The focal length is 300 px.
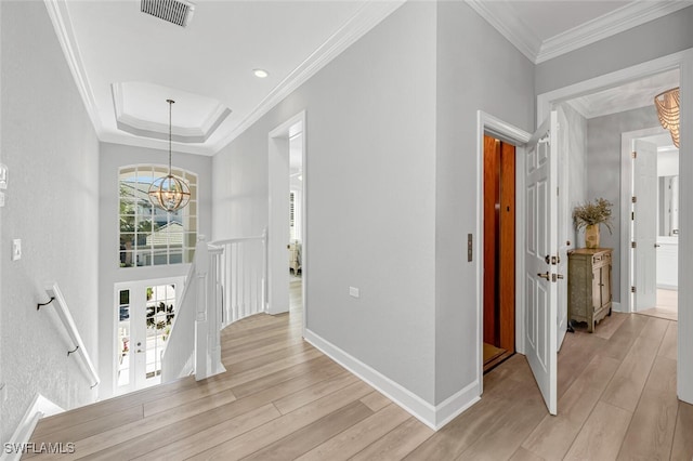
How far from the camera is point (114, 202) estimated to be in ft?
19.0

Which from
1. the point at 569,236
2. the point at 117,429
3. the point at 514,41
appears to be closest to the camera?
the point at 117,429

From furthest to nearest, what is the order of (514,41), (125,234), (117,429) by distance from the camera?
1. (125,234)
2. (514,41)
3. (117,429)

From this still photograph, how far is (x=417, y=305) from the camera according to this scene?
6.63 feet

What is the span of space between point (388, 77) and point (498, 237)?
1915 millimetres

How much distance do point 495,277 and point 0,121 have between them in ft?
12.3

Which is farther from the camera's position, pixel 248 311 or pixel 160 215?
pixel 160 215

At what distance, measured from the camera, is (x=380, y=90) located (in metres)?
2.28

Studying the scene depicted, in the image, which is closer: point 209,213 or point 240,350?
point 240,350

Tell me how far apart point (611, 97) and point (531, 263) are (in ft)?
9.68

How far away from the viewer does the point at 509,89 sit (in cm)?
249

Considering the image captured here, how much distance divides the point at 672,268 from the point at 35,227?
8748 mm

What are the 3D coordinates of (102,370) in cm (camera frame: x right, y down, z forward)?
(-433, 249, 536)

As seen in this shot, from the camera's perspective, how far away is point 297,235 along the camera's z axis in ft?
30.4

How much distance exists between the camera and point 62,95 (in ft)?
8.66

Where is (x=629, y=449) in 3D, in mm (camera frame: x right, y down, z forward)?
(1559, 1207, 1664)

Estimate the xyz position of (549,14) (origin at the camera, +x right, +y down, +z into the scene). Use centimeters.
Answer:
(158, -168, 235)

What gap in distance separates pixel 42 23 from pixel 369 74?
228cm

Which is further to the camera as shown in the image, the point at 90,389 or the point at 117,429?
the point at 90,389

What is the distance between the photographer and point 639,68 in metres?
2.29

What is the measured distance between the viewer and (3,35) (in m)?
1.52

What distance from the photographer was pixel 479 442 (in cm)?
174

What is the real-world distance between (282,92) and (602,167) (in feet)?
14.9
